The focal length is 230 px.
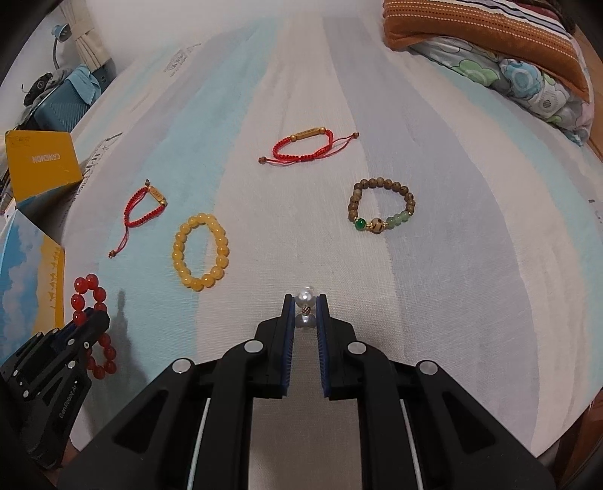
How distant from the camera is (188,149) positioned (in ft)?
0.868

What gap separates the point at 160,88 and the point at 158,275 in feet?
2.061

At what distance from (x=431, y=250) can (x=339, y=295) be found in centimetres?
8.6

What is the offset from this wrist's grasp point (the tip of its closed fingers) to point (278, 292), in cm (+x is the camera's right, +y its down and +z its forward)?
(-2.3, -0.3, 3.6)

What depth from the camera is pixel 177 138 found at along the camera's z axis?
0.933ft

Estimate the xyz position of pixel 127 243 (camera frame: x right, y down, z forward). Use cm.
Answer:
(-19.6, -0.2, 19.6)

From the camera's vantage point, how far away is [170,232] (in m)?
0.198

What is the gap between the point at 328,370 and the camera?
0.068m

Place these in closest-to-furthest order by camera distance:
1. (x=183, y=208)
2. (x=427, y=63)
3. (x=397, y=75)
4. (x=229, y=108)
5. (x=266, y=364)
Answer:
1. (x=266, y=364)
2. (x=183, y=208)
3. (x=229, y=108)
4. (x=397, y=75)
5. (x=427, y=63)

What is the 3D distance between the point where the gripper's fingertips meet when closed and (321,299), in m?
0.016

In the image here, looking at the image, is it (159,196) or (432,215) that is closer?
(432,215)

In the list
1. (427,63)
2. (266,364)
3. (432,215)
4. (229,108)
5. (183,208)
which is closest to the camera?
(266,364)

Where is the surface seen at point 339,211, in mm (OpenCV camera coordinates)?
(27, -29, 195)

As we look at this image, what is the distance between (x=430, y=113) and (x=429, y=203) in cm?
20.2

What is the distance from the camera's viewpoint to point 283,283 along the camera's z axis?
169 mm

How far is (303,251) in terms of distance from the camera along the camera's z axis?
0.179m

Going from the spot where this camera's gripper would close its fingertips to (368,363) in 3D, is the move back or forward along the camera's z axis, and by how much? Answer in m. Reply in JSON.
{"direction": "back", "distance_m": 0.064}

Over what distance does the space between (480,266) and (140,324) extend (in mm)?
305

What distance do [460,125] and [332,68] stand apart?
11.21 inches

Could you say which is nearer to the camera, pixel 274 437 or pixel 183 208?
pixel 274 437

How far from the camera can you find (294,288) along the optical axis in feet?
0.546

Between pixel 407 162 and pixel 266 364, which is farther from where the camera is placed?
pixel 407 162

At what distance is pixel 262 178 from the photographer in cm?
22.0

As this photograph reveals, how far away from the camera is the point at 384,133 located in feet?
0.817

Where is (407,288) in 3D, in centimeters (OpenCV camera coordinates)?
(7.4, 3.2, 16.1)

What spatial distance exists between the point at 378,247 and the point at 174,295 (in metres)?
0.172

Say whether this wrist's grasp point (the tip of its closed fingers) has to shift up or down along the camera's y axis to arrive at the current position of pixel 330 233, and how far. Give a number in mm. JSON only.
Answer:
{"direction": "up", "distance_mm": 46}
